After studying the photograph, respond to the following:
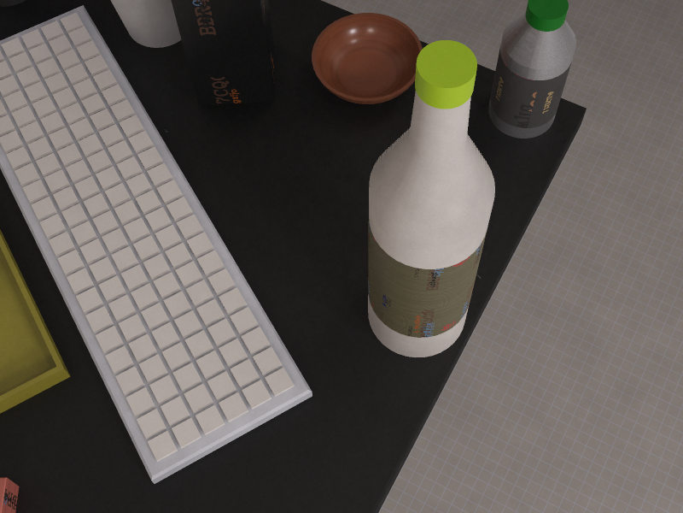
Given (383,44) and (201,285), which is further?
(383,44)

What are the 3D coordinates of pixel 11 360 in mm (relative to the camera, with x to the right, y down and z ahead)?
(-252, 79, 716)

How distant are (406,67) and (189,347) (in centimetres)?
31.8

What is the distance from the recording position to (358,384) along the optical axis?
704 mm

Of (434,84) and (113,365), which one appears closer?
(434,84)

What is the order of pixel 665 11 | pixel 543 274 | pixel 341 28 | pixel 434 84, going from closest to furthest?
pixel 434 84 → pixel 341 28 → pixel 543 274 → pixel 665 11

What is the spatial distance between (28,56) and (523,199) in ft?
1.49

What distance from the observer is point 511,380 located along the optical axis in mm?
1359

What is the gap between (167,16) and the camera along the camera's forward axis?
819mm

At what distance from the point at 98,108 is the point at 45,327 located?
201mm

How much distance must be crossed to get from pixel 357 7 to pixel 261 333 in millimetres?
1110

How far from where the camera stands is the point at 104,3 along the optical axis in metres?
0.88

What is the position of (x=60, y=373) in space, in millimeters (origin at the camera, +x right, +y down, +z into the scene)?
(-210, 87, 699)

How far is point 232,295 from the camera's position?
721 mm

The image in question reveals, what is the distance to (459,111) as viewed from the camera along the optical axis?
1.567ft

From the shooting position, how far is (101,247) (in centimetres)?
74.3

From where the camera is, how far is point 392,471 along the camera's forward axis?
26.50 inches
